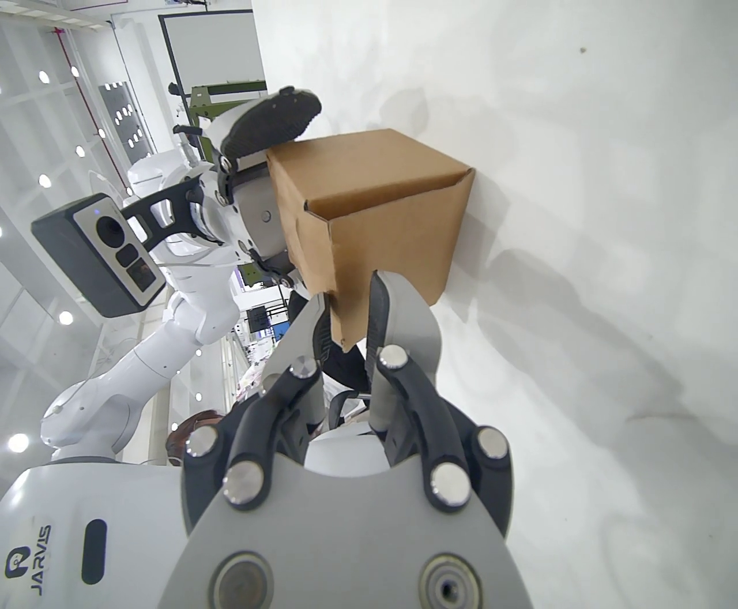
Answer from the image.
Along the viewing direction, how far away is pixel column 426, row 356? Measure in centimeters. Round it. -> The camera is 9 centimeters from pixel column 426, row 356.
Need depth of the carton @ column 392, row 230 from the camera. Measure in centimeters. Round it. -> 11 centimeters, roughly.
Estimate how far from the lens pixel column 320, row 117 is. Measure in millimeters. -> 285 millimeters from the camera.
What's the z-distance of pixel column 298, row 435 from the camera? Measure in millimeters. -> Close to 78 millimeters.
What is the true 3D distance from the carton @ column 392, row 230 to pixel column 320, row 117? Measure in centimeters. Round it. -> That's roughly 24 centimeters.
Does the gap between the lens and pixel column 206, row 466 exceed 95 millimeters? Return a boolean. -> False
